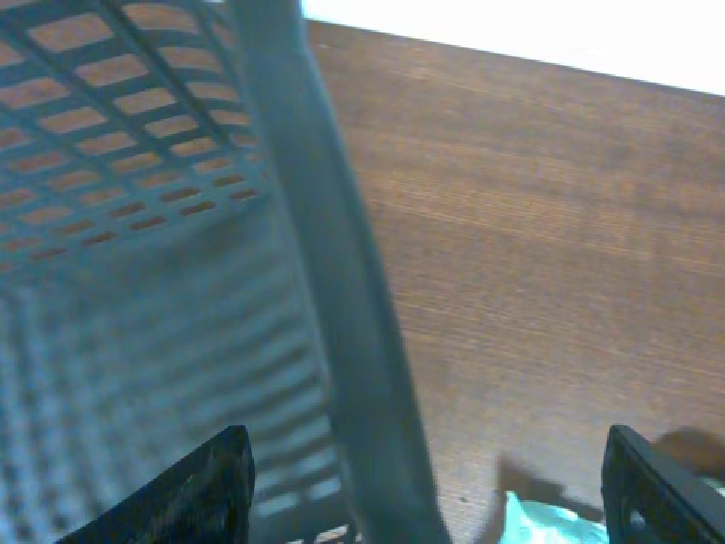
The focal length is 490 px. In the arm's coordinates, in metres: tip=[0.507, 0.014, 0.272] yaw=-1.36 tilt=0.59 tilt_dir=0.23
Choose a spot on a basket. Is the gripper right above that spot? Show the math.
Basket: at (171, 304)
Where the gripper would land: (436, 377)
Error right in the image ≈ -0.195 m
Error up in the image ≈ 0.051 m
Image right, in the arm's axes = (cos(yaw), sin(yaw)) = (cos(-1.36), sin(-1.36)) = (0.209, -0.978)
Image up, in the arm's axes = (-sin(yaw), cos(yaw)) = (0.978, 0.209)
Move = error right × image right + error up × image up = -0.195 × (0.209, -0.978) + 0.051 × (0.978, 0.209) = (0.009, 0.201) m
New position = tip + move = (0.507, 0.014) + (0.009, 0.201) = (0.516, 0.215) m
Distance to move = √(0.009² + 0.201²) = 0.201 m
Lined up (within 0.02 m)? 0.201 ≥ 0.02, so no
